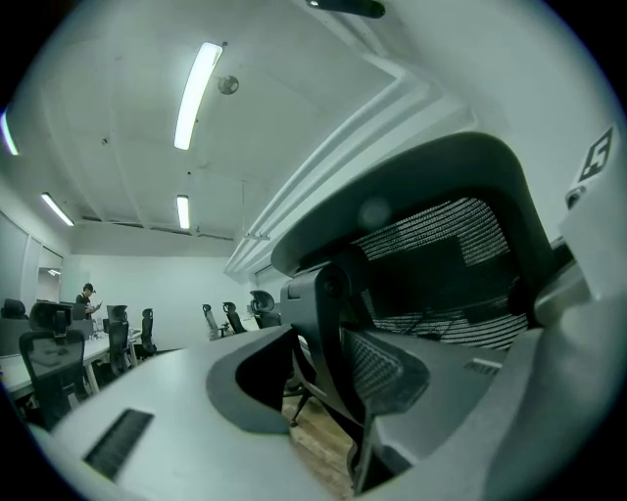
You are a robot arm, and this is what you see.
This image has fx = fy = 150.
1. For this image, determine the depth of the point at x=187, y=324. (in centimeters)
265.0cm
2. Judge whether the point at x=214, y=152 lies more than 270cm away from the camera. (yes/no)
no
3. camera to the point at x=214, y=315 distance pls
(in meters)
3.148m
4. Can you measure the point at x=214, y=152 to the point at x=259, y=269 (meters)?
2.532m
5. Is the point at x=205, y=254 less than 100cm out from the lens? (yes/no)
no
